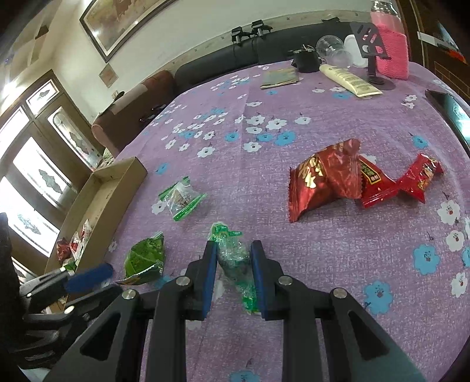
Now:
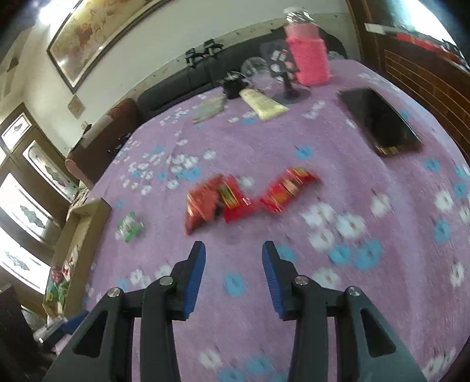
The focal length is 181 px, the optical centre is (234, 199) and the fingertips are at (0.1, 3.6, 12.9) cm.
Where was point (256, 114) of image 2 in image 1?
[348, 90]
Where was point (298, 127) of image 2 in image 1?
[401, 114]
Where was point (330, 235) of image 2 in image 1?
[461, 236]
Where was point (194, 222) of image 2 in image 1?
[312, 198]
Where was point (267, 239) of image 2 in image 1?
[409, 234]
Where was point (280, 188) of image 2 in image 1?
[421, 173]
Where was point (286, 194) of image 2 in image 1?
[425, 182]
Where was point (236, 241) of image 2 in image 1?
[375, 234]
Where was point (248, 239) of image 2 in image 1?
[389, 232]
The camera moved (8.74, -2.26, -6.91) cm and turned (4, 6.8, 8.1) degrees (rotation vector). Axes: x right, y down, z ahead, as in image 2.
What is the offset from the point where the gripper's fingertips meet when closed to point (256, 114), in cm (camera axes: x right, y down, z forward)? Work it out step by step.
Match in image 1: (348, 90)
Lens distortion: too large to triangulate
Depth ≈ 31.1 cm
Right of the camera ≈ 4.2 cm
Down from the camera ≈ -15.9 cm
From the fingertips = (right, down, depth) − fingertips = (4.2, -15.9, 31.1) − (0.1, 3.6, 12.9) = (4.1, -19.5, 18.2) cm
Would closing now pinch that exact spot? no
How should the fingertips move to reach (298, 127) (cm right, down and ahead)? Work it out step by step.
Match in image 1: (401, 114)
Lens distortion: too large to triangulate
Depth ≈ 23.5 cm
Right of the camera ≈ 9.2 cm
Down from the camera ≈ -10.3 cm
From the fingertips = (right, down, depth) − fingertips = (9.2, -10.3, 23.5) − (0.1, 3.6, 12.9) = (9.1, -13.9, 10.6) cm
Would closing now pinch that exact spot? no
